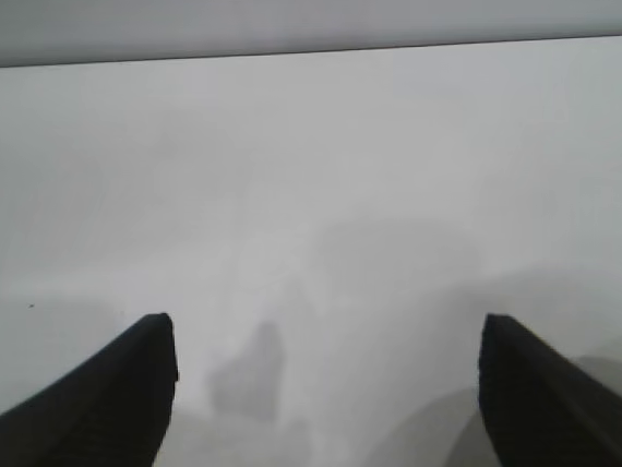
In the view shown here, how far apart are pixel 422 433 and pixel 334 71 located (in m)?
0.208

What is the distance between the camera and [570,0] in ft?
1.230

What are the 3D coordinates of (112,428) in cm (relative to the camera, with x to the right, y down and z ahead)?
(-3.2, 3.1, 9.3)

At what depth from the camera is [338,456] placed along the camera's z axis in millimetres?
270

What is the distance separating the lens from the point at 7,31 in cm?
26.6

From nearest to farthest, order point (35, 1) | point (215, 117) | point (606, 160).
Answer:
point (35, 1), point (215, 117), point (606, 160)

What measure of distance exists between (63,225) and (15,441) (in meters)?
0.205

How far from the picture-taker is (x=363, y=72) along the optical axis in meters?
0.341

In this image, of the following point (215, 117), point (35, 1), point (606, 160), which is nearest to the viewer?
point (35, 1)

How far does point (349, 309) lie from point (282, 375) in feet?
0.161

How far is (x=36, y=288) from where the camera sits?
252mm

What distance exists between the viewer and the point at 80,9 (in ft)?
0.872

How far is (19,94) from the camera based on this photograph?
27.4 centimetres

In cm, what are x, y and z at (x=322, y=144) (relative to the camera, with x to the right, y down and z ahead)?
(0.7, -5.0, 31.7)

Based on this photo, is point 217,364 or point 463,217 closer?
point 217,364

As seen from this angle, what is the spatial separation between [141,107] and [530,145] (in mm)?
242

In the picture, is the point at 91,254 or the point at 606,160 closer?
the point at 91,254

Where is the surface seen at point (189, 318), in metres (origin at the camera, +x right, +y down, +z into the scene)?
(-0.057, 0.040, 0.268)

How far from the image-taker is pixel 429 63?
359 millimetres

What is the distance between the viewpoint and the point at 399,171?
328 millimetres

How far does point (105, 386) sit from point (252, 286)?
0.627 feet

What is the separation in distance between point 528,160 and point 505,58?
76 millimetres
